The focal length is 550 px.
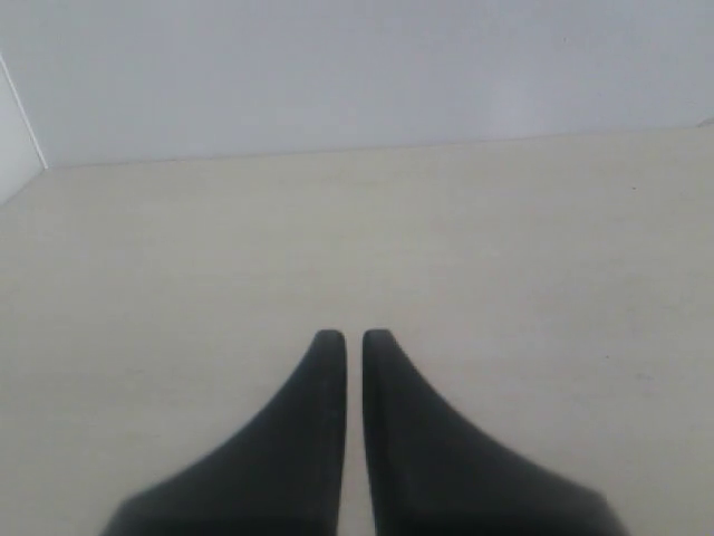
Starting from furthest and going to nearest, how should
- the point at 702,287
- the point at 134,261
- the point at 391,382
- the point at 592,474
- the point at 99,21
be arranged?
1. the point at 99,21
2. the point at 134,261
3. the point at 702,287
4. the point at 592,474
5. the point at 391,382

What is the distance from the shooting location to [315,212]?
1.757 ft

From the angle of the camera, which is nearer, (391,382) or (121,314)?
(391,382)

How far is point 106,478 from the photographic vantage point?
300 millimetres

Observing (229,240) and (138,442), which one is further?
(229,240)

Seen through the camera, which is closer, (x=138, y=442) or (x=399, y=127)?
(x=138, y=442)

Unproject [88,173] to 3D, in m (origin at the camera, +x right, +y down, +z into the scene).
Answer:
(-0.309, -0.081, 0.643)

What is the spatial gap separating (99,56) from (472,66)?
39.1 cm

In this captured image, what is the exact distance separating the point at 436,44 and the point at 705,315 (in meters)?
0.349

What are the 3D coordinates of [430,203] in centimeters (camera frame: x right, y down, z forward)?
(7.4, -3.9, 53.8)

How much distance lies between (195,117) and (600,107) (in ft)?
1.464

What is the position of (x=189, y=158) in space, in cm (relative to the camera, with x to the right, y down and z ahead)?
(-19.5, -10.0, 64.6)

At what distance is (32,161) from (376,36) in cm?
41.6

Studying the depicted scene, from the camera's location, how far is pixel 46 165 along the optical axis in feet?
2.147

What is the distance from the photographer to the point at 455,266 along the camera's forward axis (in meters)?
0.446

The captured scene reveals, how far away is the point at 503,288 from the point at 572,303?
49 millimetres

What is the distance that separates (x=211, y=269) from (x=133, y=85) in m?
0.266

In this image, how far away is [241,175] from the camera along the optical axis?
61.8 cm

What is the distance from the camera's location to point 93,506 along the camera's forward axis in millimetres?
286

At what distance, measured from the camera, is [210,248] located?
0.489m

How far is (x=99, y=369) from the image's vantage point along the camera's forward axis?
369 millimetres

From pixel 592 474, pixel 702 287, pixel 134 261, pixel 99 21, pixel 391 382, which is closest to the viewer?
pixel 391 382

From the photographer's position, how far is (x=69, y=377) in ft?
1.194
